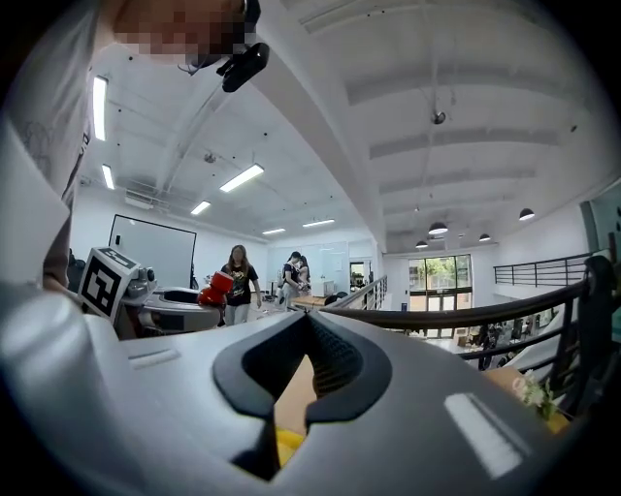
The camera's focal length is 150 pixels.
The Euclidean distance from the surface at (270, 192) to the surface at (316, 110) measures 4.1 m.
The distance between the lens and the surface at (411, 202) is 4.6 m.
The surface at (316, 110) is at a depth of 0.7 m.
The surface at (270, 192) is at a depth of 4.5 m.
